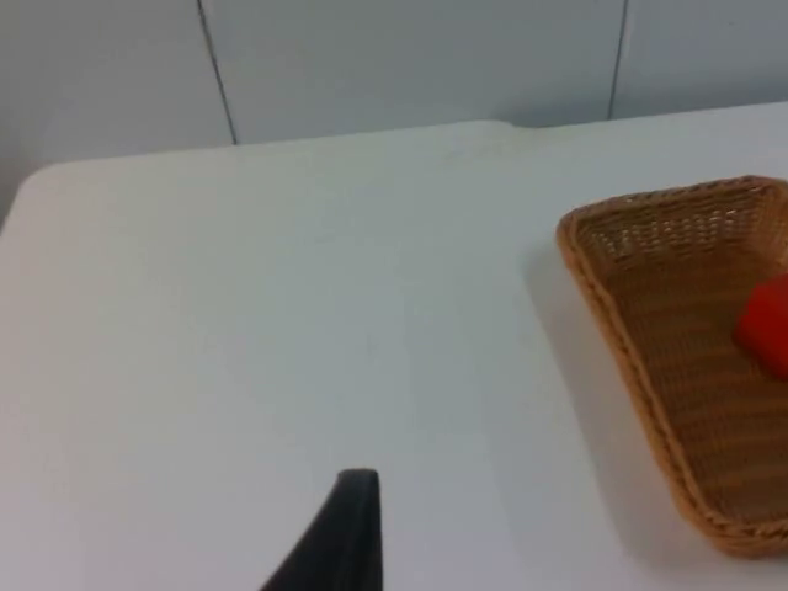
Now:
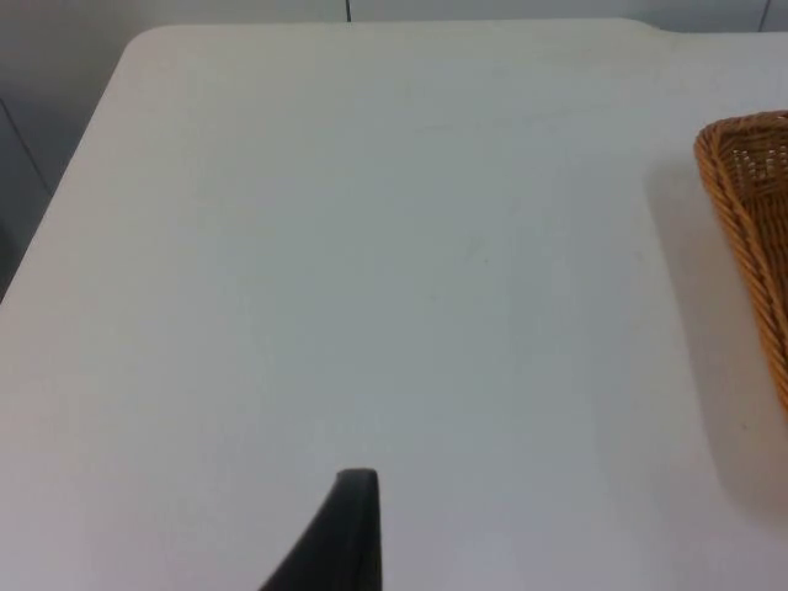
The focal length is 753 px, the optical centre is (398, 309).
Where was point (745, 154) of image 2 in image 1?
[603, 236]
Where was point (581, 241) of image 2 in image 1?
[470, 330]
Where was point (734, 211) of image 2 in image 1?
[596, 290]
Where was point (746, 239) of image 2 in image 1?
[609, 315]
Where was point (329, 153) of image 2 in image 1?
[226, 271]
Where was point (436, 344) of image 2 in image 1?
[344, 445]
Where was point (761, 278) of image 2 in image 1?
[625, 350]
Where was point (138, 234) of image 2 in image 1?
[40, 374]
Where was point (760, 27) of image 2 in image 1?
[609, 116]
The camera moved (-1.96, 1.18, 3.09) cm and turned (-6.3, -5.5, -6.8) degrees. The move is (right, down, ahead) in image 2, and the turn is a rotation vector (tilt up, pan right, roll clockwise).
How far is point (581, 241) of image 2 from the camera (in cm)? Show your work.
In image 1: (470, 330)
Lens distortion: small
Without the rotation = (470, 330) rotated by (6.3, 5.5, 6.8) degrees = (546, 260)
Parallax in x = 546 - 581 = -35 px
Pixels from centre = 546 - 398 = 148 px
Depth = (focal length * move right - pixels from centre * move ahead) / parallax = (753 * (-1.96) - 148 * 3.09) / (-35) = (-1475.88 - 457.32) / (-35) = -1933.2 / (-35) = 55.2 cm
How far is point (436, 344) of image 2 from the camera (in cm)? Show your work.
In image 1: (344, 445)
Lens distortion: small
Without the rotation = (344, 445) rotated by (6.3, 5.5, 6.8) degrees = (406, 358)
Parallax in x = 406 - 436 = -30 px
Pixels from centre = 406 - 398 = 8 px
Depth = (focal length * move right - pixels from centre * move ahead) / parallax = (753 * (-1.96) - 8 * 3.09) / (-30) = (-1475.88 - 24.72) / (-30) = -1500.6 / (-30) = 50.0 cm
